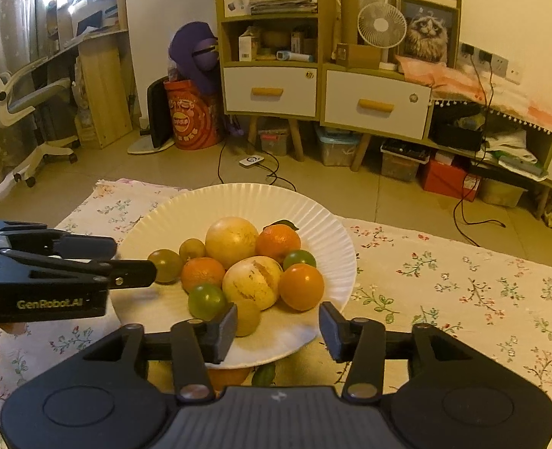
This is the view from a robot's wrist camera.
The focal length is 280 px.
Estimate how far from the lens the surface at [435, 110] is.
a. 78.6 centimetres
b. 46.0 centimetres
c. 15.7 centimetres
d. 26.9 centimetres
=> a
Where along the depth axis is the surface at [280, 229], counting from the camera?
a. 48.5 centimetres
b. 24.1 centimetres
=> b
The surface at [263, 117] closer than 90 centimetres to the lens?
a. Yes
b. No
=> b
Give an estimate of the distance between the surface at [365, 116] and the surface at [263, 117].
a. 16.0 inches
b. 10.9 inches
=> a
